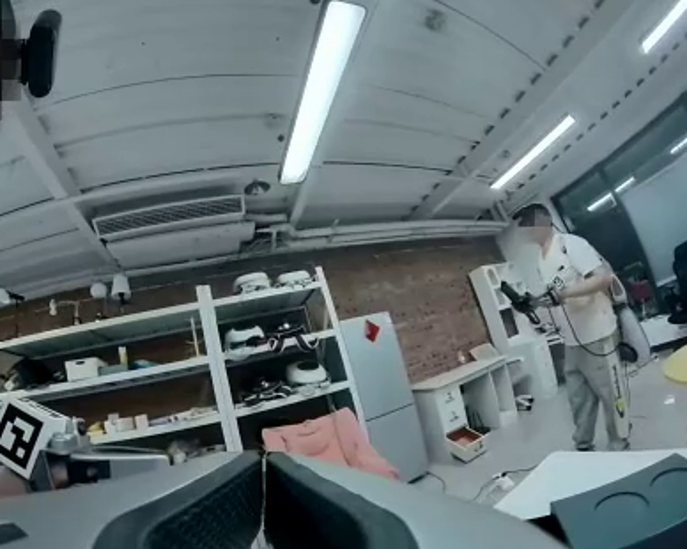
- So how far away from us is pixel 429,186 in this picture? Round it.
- Its depth is about 3.7 m.
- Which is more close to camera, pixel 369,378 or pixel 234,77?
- Pixel 234,77 is nearer the lens.
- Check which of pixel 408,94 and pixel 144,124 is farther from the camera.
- Pixel 408,94 lies farther out.
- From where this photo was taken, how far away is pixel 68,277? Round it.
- That's 1.8 m.
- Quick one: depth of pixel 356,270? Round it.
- Close to 3.4 m.
